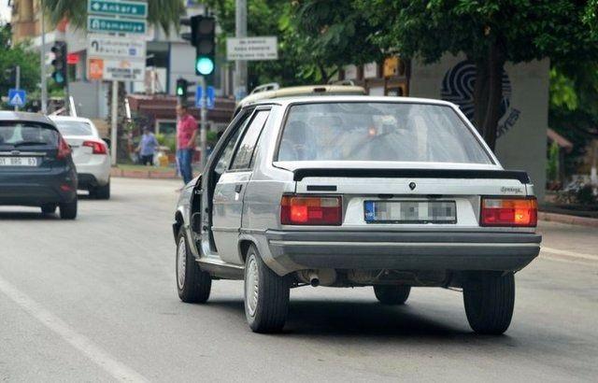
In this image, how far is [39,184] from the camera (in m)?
21.5

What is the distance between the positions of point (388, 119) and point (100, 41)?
113 feet

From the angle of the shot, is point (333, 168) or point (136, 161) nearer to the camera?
point (333, 168)

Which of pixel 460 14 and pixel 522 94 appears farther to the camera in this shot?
pixel 522 94

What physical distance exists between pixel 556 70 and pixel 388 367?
22.2m

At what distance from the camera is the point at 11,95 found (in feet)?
198

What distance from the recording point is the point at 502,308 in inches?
396

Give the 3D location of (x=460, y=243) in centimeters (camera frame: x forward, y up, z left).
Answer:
(941, -31, -97)

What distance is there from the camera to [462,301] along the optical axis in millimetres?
12633

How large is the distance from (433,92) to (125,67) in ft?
57.3

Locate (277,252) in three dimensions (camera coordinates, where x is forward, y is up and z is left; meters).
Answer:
(9.38, -0.37, 0.13)

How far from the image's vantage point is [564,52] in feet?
70.9

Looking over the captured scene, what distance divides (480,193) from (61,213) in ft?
43.6

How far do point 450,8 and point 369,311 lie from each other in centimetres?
1068

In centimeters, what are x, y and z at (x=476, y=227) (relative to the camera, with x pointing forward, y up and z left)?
(952, -22, -108)

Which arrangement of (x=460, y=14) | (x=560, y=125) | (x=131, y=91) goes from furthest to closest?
(x=131, y=91), (x=560, y=125), (x=460, y=14)

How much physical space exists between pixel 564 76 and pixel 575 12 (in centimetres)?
889

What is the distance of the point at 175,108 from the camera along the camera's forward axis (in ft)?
217

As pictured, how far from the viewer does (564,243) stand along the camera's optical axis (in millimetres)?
19188

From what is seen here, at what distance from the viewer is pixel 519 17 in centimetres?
2148

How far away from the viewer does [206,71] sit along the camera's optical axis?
91.5 feet

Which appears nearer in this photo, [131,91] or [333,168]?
[333,168]

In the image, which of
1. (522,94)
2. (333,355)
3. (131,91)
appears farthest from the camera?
(131,91)
